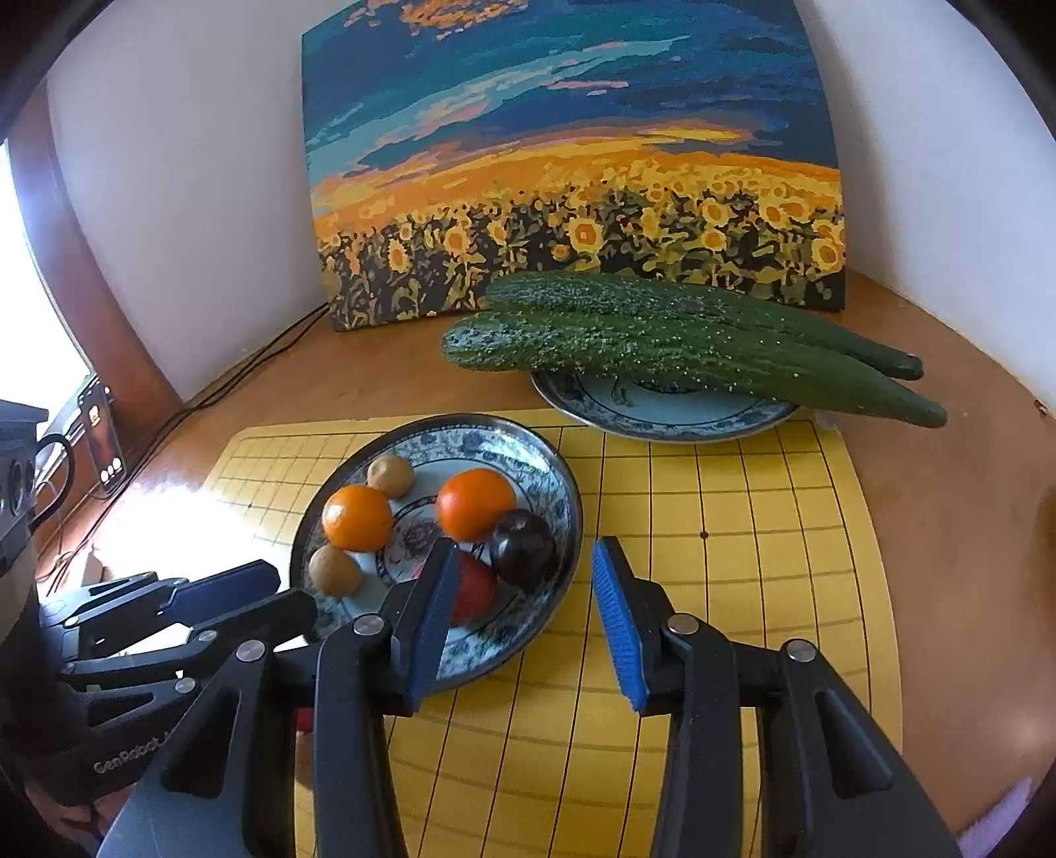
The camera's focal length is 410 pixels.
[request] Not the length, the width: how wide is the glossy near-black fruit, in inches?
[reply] 1.0
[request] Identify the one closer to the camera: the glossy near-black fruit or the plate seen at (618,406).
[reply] glossy near-black fruit
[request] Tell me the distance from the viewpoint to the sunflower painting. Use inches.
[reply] 10.6
